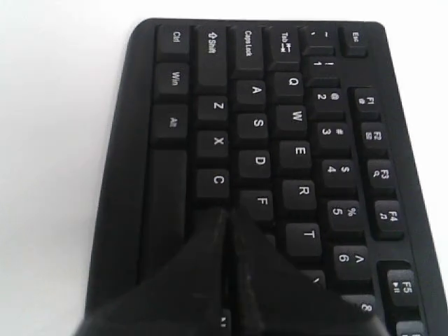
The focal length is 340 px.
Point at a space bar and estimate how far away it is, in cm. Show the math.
Position in the image: (164, 216)
Edge pixels: (144, 214), (185, 217)
Span in pixels = sqrt((185 - 144)^2 + (217 - 214)^2) = 41 px
Physical span: about 1.8 cm
Distance = focal length * physical span / span in pixels = 340 * 1.8 / 41 = 14.9 cm
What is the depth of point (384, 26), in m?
0.208
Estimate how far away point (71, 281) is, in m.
0.150
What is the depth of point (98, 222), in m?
0.151
